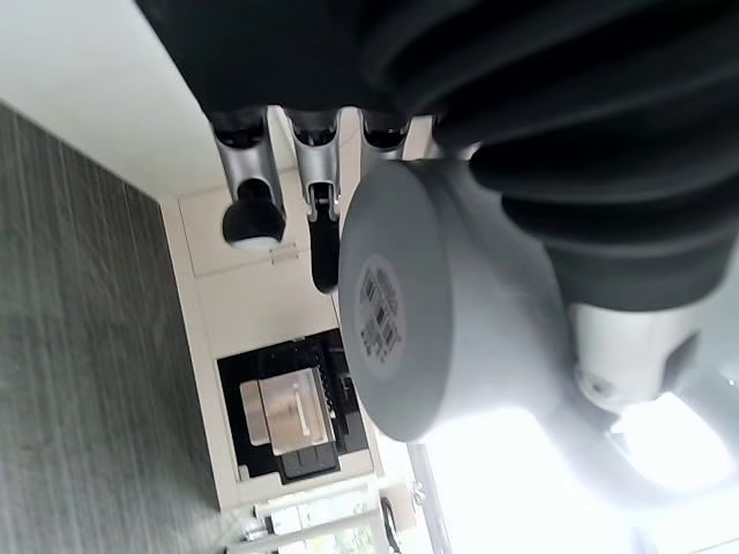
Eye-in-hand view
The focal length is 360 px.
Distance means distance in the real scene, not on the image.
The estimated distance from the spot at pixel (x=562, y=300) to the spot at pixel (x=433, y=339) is three centimetres.
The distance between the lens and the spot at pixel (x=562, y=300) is eight centimetres.
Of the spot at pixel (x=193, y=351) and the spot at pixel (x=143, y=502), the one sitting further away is the spot at pixel (x=193, y=351).
